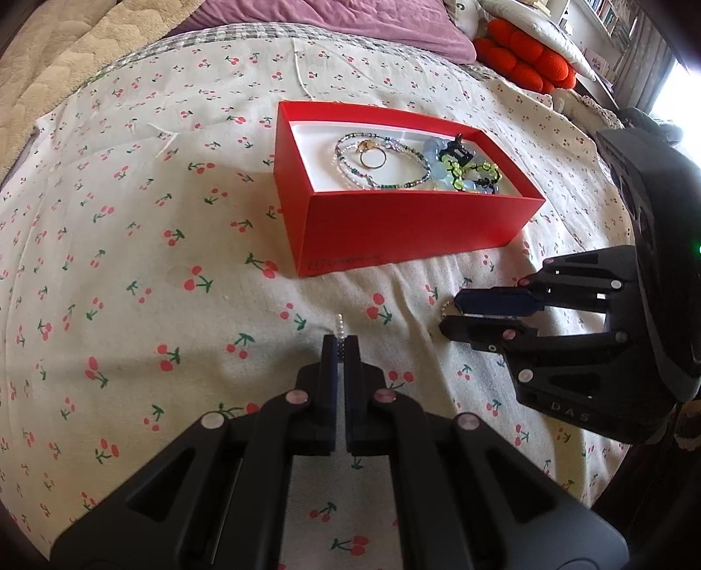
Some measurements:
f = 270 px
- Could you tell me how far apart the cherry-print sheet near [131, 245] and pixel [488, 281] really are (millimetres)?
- 232 mm
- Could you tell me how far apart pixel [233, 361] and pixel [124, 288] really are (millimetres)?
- 71 mm
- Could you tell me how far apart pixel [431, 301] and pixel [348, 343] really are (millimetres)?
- 68 mm
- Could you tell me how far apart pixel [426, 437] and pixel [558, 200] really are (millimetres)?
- 380 mm
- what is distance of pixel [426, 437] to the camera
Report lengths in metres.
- 0.058 m
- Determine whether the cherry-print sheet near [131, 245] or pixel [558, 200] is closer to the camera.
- the cherry-print sheet near [131, 245]
